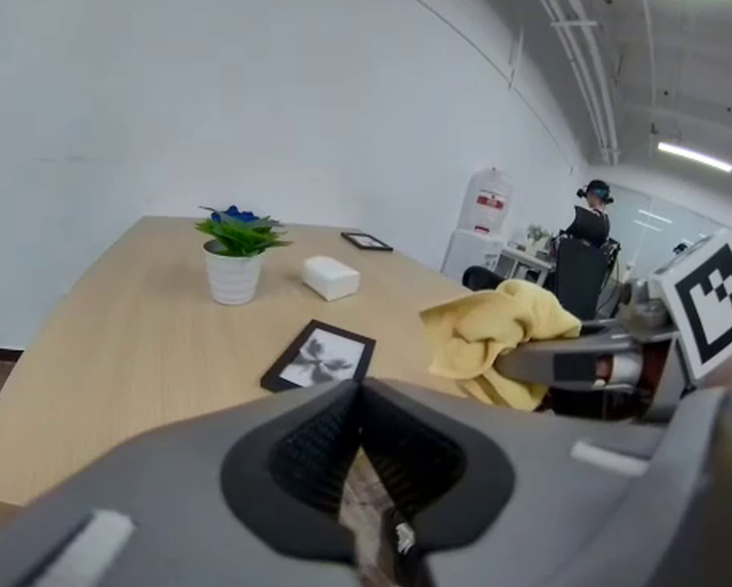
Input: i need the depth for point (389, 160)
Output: The camera is 113.5 centimetres from point (389, 160).
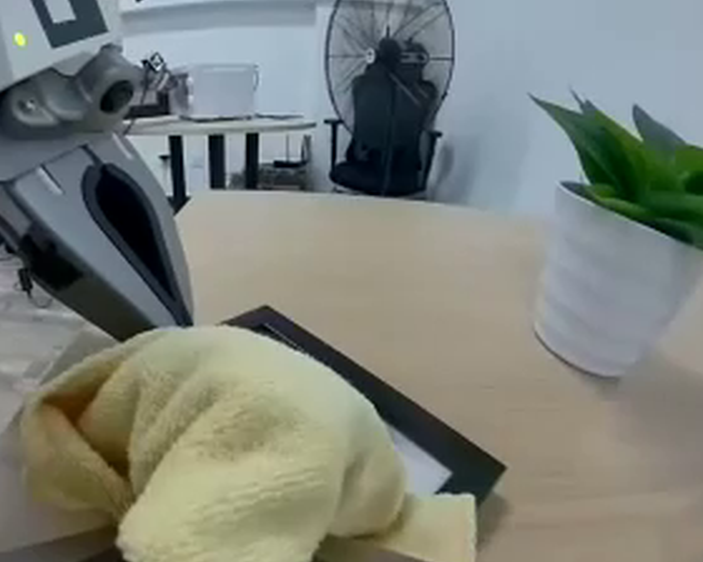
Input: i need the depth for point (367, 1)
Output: The camera is 196.0 centimetres from point (367, 1).
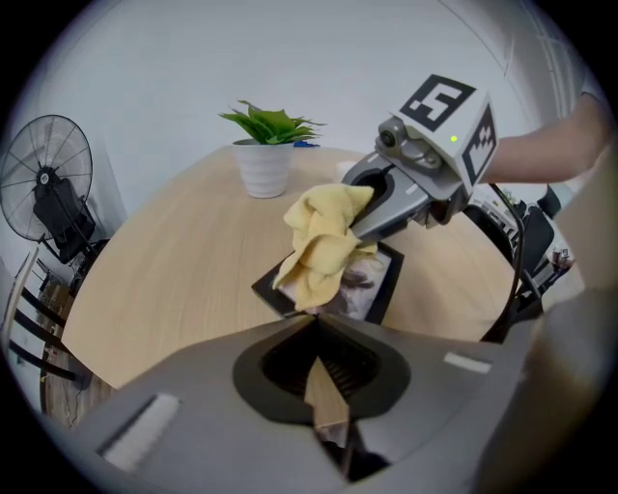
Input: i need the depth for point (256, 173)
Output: The camera is 21.6 centimetres from point (256, 173).
